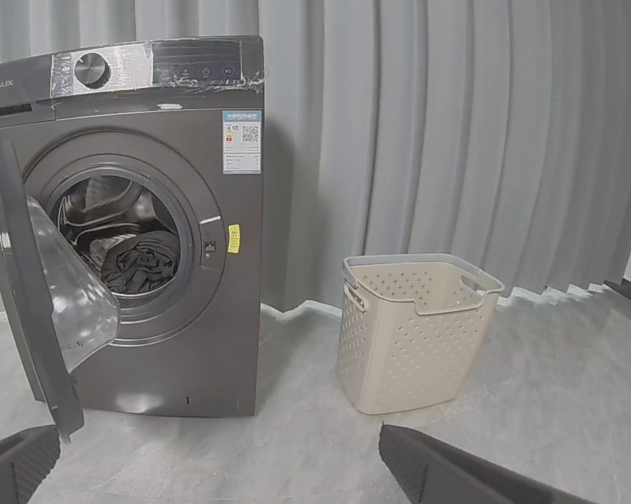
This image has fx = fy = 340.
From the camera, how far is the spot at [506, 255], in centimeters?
149.6
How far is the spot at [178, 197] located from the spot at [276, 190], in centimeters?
60.2
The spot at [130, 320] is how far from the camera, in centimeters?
64.3
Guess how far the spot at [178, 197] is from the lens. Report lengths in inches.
22.9
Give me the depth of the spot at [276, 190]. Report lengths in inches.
45.8
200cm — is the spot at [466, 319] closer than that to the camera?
Yes
